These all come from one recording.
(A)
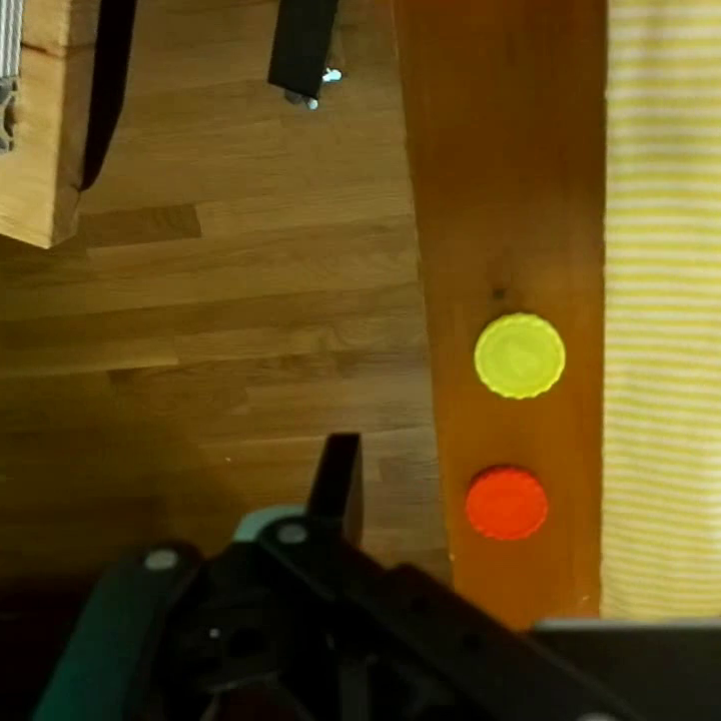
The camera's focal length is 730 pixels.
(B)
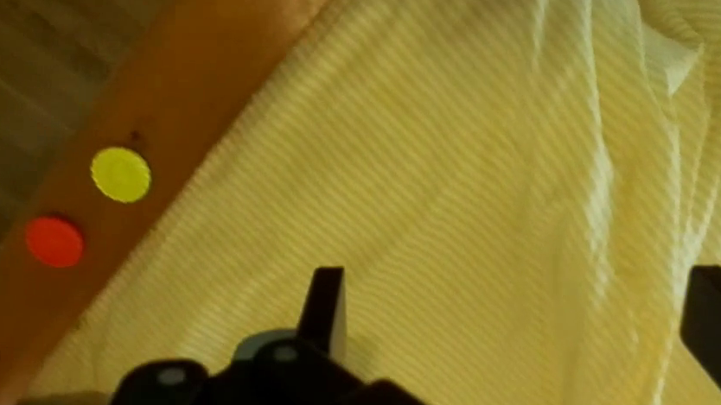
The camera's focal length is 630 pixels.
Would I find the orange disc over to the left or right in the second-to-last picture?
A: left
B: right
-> B
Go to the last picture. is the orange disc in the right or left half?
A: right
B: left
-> B
